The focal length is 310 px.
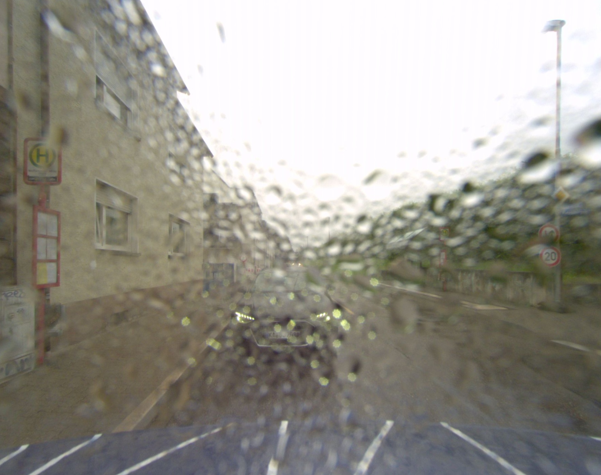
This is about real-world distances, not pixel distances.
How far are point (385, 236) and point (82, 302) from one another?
2631 centimetres

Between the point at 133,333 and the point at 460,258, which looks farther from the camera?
the point at 460,258

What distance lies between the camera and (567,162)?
1078 cm

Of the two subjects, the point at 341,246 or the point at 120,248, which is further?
the point at 341,246

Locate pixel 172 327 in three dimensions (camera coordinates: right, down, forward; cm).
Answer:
(-314, 221, 727)

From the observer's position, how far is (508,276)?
10.9m

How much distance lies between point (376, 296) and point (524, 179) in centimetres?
746

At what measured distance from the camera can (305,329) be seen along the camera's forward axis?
4609mm

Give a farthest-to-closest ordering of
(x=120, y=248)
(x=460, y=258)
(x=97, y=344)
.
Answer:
(x=460, y=258)
(x=120, y=248)
(x=97, y=344)

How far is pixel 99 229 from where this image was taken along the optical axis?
6311mm

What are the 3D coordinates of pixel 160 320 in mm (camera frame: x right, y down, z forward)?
(-3802, 2241, 8045)

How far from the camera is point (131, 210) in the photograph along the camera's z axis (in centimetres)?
754

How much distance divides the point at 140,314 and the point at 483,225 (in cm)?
1585

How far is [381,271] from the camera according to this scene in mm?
24625

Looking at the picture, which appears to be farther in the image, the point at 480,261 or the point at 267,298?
the point at 480,261

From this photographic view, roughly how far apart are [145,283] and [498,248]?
1505 centimetres

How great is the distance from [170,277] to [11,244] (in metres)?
5.87

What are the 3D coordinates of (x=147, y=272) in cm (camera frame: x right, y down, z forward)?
(-413, 95, 810)

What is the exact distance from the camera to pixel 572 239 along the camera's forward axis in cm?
1080

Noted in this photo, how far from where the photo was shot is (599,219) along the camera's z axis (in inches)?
397

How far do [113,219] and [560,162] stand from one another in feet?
48.6

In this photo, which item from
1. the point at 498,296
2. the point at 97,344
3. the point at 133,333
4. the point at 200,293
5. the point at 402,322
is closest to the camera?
the point at 97,344

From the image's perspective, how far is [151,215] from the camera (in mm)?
8487
